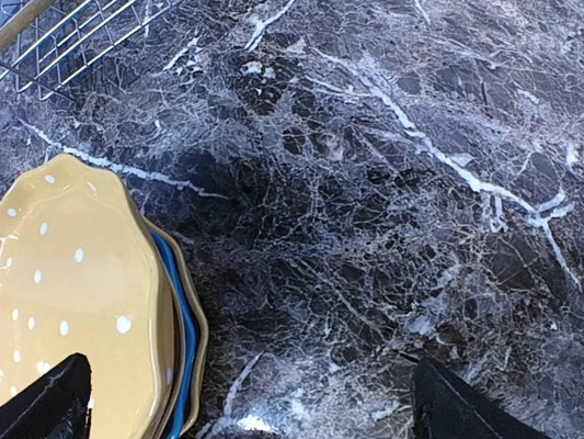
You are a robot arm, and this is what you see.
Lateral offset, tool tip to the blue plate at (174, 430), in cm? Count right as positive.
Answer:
-3.8
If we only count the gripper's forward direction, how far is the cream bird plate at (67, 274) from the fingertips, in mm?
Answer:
85
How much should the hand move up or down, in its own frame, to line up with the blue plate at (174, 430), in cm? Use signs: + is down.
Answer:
8.5
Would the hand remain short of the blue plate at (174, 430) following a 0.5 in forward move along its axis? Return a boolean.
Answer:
True
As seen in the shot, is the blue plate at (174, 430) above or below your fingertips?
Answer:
Below
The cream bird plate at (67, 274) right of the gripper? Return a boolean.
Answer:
False
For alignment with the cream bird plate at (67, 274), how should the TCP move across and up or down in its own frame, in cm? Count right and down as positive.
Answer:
-10.1, 3.3
